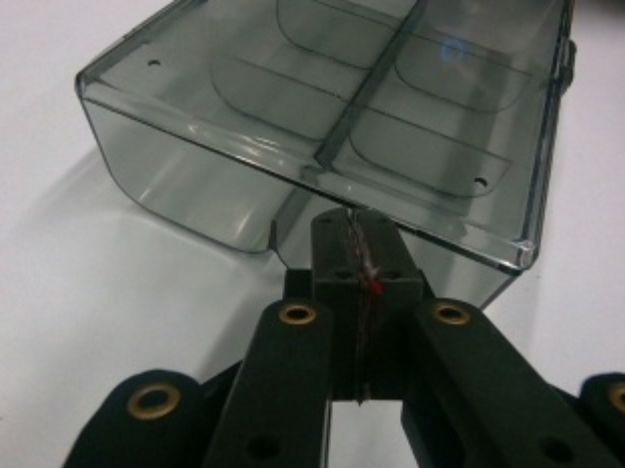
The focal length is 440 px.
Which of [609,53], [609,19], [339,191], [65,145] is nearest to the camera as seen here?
[339,191]

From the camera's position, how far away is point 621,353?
0.141m

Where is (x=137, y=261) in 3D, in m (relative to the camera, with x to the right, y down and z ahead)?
(-0.057, 0.009, 0.140)

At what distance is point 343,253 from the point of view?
0.080 metres

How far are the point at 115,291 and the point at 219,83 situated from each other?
0.097 metres

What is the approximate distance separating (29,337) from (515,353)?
126mm

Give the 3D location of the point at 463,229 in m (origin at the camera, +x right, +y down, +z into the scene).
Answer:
(0.034, -0.001, 0.099)

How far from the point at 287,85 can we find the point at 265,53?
2.3cm

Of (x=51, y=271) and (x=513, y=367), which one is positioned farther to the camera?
(x=51, y=271)

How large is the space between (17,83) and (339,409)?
18.7 centimetres

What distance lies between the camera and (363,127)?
0.186 metres

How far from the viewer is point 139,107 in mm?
112

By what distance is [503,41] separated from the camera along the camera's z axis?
0.225 metres

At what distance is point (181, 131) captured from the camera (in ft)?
0.361

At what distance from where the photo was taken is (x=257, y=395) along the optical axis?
0.181ft

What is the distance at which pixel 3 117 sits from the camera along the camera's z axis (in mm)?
171

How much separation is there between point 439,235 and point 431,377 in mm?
42

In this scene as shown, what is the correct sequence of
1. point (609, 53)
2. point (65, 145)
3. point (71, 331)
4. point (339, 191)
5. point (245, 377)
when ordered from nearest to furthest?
1. point (245, 377)
2. point (339, 191)
3. point (71, 331)
4. point (65, 145)
5. point (609, 53)

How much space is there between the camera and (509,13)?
0.216 metres

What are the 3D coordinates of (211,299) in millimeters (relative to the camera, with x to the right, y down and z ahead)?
(-32, 20, 136)

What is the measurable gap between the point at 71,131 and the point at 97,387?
105mm

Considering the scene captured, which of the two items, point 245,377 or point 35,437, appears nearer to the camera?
point 245,377

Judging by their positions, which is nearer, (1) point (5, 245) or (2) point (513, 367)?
(2) point (513, 367)
